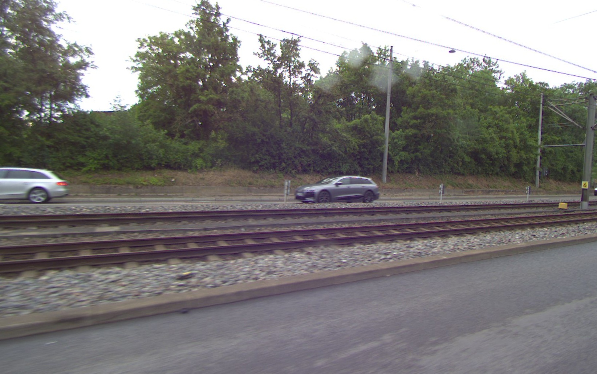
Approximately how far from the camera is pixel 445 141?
35.0 meters

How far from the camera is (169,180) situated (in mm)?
21738

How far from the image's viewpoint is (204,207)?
42.8 feet

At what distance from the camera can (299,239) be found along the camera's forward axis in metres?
7.54

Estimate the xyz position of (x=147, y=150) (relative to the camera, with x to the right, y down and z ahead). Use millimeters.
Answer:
(-9407, -2228, 22323)

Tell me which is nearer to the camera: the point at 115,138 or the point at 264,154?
the point at 115,138

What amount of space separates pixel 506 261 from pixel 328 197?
11447mm

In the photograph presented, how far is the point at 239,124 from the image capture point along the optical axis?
1001 inches

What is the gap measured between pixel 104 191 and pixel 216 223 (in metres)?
13.6

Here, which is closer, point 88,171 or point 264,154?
point 88,171

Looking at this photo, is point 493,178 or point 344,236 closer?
point 344,236

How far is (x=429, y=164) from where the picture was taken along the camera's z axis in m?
35.7

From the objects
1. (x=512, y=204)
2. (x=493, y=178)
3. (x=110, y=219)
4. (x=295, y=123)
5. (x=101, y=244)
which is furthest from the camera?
(x=493, y=178)

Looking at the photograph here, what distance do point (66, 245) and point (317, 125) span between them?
23888mm

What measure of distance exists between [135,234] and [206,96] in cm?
1617

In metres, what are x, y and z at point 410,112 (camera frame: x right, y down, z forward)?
(10.46, -6.70, 33.17)

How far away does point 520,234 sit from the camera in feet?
30.6

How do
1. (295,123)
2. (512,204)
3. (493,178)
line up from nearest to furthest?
(512,204) → (295,123) → (493,178)

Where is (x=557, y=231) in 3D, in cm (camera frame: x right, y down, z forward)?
(726, 118, 1004)

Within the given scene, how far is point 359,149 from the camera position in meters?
30.4

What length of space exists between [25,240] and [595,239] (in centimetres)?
1351

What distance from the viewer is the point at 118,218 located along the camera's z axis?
30.9 ft

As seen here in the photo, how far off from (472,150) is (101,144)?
119 ft
